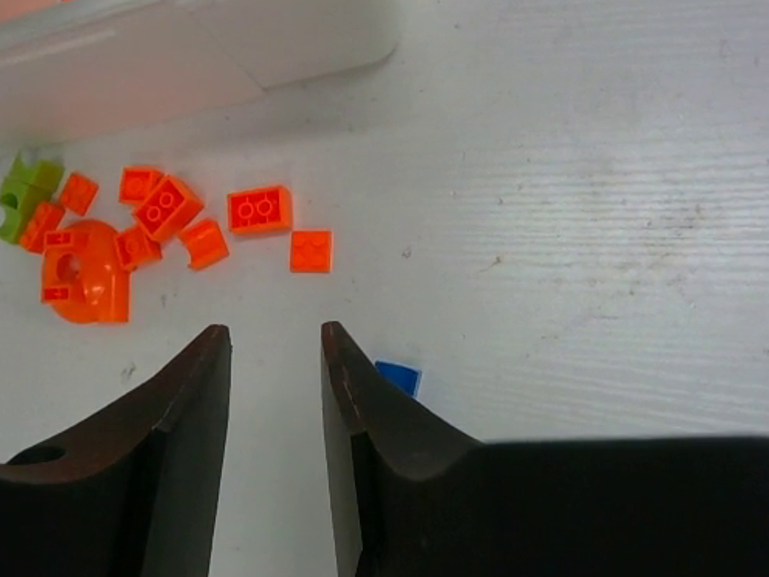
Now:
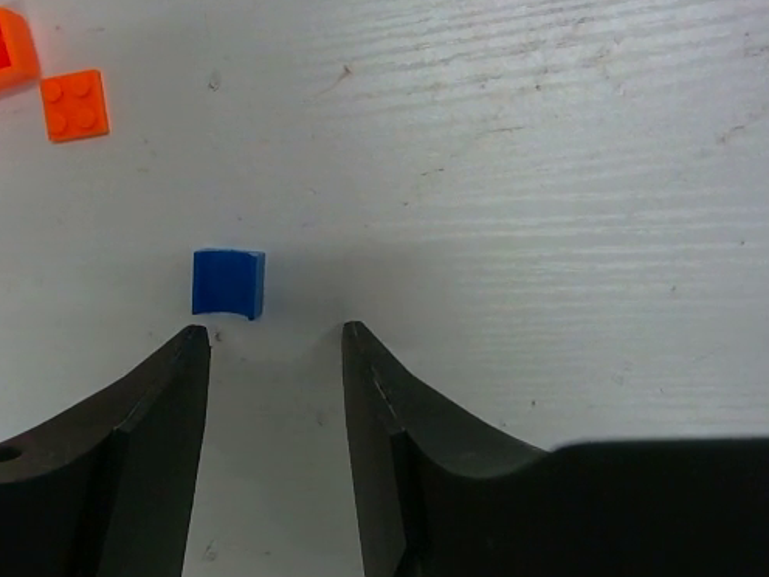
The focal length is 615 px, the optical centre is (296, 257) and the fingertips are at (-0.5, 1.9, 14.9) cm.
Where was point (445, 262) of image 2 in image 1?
[551, 402]
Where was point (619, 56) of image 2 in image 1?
[692, 282]
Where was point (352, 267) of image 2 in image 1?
[484, 393]
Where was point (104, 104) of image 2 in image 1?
[330, 253]
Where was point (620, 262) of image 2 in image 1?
[683, 426]
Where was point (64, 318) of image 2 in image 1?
[272, 391]
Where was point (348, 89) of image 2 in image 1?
[497, 272]
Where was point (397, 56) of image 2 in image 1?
[535, 256]
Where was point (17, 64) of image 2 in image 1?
[284, 220]
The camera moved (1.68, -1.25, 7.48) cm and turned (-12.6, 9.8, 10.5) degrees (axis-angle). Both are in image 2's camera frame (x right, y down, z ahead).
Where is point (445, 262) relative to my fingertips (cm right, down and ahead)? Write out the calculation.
Match in image 1: (551, 402)
Lens distortion: small
Corrected for the turn = (551, 402) rotated by (12.6, -9.8, -10.5) degrees = (440, 225)
Disparity in y = 225 - 262 = -37 px
Pixels from centre = 225 - 257 = -32 px
Depth = (focal length * move down - pixels from centre * move ahead) / disparity = (615 * (-1.25) - (-32) * 7.48) / (-37) = (-768.75 - (-239.36)) / (-37) = -529.39 / (-37) = 14.3 cm
Right of the camera = (x - centre x) * depth / focal length = (445 - 296) * 14.3 / 615 = 3.5 cm
Down from the camera = (y - centre y) * depth / focal length = (262 - 257) * 14.3 / 615 = 0.1 cm
From the fingertips = (right, down, depth) - fingertips = (3.5, 0.1, 14.3) - (-0.5, 1.9, 14.9) = (4.0, -1.8, -0.6) cm
Between the fingers? maybe
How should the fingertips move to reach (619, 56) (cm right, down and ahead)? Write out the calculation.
Match in image 1: (692, 282)
Lens distortion: small
Corrected for the turn = (692, 282) rotated by (12.6, -9.8, -10.5) degrees = (551, 90)
Disparity in x = 551 - 619 = -68 px
Pixels from centre = 551 - 296 = 255 px
Depth = (focal length * move right - pixels from centre * move ahead) / disparity = (615 * 1.68 - 255 * 7.48) / (-68) = (1033.2 - 1907.4) / (-68) = -874.2 / (-68) = 12.9 cm
Right of the camera ~ 6.9 cm
Down from the camera ~ -4.3 cm
From the fingertips = (right, down, depth) - fingertips = (6.9, -4.3, 12.9) - (-0.5, 1.9, 14.9) = (7.4, -6.2, -2.0) cm
Between the fingers? no
